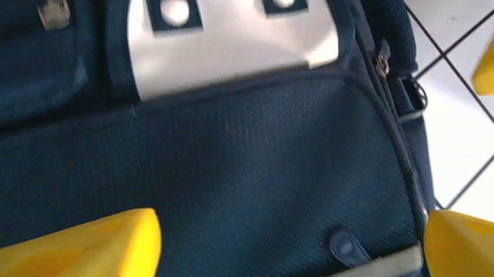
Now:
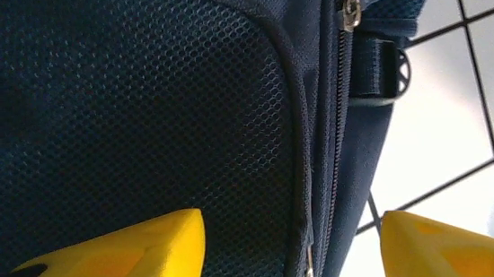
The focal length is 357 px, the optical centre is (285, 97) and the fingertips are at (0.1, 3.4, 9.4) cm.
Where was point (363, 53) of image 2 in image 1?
[394, 88]
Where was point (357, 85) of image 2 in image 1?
[399, 108]
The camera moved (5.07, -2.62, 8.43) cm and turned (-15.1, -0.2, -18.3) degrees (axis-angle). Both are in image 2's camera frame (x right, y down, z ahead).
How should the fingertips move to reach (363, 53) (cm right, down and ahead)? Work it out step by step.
Same point in image 1: (394, 88)
Lens distortion: small
With the camera's turn undone = (394, 88) rotated by (15.1, 0.2, 18.3) degrees = (411, 29)
Disparity in x = 411 - 363 = 48 px
Pixels from centre = 411 - 285 = 126 px
Depth = (focal length · move right - pixels from centre · move ahead) / disparity = (357 · 5.07 - 126 · 8.43) / 48 = (1809.99 - 1062.18) / 48 = 747.81 / 48 = 15.6 cm
Right of the camera = (x - centre x) · depth / focal length = (363 - 285) · 15.6 / 357 = 3.4 cm
Down from the camera = (y - centre y) · depth / focal length = (53 - 97) · 15.6 / 357 = -1.9 cm
Offset = (right, down, depth) - fingertips = (3.4, -1.9, 15.6) - (0.1, 3.4, 9.4) = (3.3, -5.3, 6.2) cm
Is that point where the fingertips would close? no
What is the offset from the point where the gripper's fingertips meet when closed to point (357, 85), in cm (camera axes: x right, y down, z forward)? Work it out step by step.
Same point in image 1: (399, 108)
Lens distortion: small
With the camera's turn undone = (399, 108) rotated by (15.1, 0.2, 18.3) degrees = (408, 51)
Disparity in x = 408 - 357 = 51 px
Pixels from centre = 408 - 285 = 123 px
Depth = (focal length · move right - pixels from centre · move ahead) / disparity = (357 · 5.07 - 123 · 8.43) / 51 = (1809.99 - 1036.89) / 51 = 773.1 / 51 = 15.2 cm
Right of the camera = (x - centre x) · depth / focal length = (357 - 285) · 15.2 / 357 = 3.1 cm
Down from the camera = (y - centre y) · depth / focal length = (85 - 97) · 15.2 / 357 = -0.5 cm
Offset = (right, down, depth) - fingertips = (3.1, -0.5, 15.2) - (0.1, 3.4, 9.4) = (3.0, -3.9, 5.8) cm
Is that point where the fingertips would close? no
